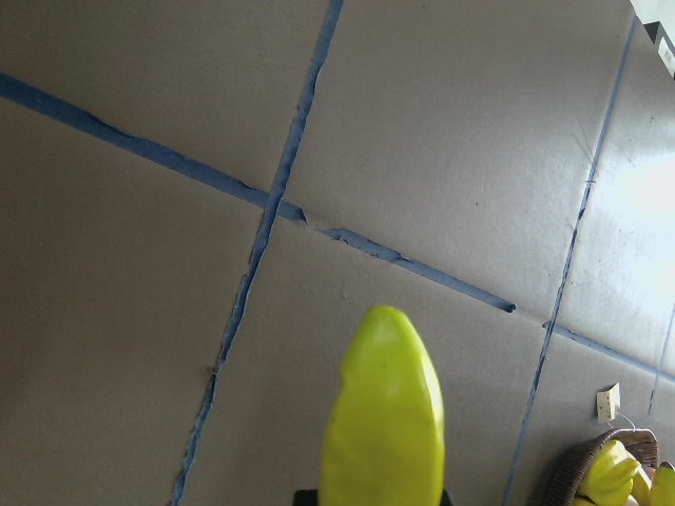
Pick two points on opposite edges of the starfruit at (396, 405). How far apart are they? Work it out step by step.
Actual span ≈ 2.9 cm
Edges: (334, 405), (442, 405)
Apparent span = 442 - 334 = 108 px
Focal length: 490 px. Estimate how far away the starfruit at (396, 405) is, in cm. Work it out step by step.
Distance from the camera = focal length × actual span / apparent span = 490 × 2.9 / 108 = 13.2 cm
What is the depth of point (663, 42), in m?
0.668
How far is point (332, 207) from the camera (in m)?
0.343
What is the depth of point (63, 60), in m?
0.232
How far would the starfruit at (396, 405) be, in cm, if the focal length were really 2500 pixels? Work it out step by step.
Distance from the camera = focal length × actual span / apparent span = 2500 × 2.9 / 108 = 67.1 cm
